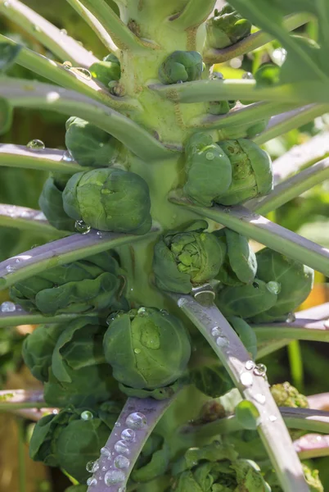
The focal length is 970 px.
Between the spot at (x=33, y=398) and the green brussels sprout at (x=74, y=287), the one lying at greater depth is the spot at (x=33, y=398).
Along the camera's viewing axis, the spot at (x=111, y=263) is 0.394 metres out.
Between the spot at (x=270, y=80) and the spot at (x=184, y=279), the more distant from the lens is the spot at (x=184, y=279).
